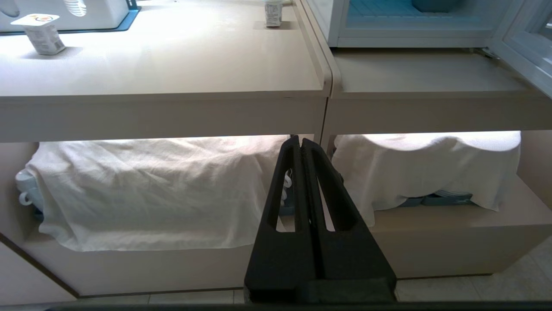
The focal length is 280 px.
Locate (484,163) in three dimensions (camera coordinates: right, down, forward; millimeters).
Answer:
(588, 14, 779)

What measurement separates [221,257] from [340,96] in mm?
655

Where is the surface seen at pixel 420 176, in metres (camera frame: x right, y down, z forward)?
(0.425, 0.053, 0.816)

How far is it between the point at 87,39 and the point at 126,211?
462 mm

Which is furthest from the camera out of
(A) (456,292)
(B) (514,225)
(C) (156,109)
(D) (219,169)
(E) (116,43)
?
(A) (456,292)

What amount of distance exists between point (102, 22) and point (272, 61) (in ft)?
1.420

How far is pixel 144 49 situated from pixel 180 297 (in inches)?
35.60

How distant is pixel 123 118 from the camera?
503mm

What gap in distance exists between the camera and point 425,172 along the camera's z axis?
809 mm

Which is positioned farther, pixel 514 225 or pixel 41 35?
pixel 514 225

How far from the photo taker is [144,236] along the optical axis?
0.822 meters

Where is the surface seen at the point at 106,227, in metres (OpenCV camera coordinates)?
(-0.500, 0.205, 0.827)

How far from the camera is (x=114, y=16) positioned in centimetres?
66.8

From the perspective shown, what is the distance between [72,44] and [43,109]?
221mm

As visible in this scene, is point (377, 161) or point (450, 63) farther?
point (377, 161)

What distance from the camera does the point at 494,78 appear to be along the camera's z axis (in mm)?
534

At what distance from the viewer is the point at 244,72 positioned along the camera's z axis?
0.530 metres

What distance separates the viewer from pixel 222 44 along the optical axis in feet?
2.048

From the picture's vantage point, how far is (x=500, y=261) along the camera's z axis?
107.1cm

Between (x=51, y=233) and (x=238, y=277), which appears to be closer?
(x=51, y=233)

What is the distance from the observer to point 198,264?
93.1 centimetres

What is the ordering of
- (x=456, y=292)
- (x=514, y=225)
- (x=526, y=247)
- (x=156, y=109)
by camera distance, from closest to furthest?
(x=156, y=109) < (x=514, y=225) < (x=526, y=247) < (x=456, y=292)

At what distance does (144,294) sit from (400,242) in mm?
959
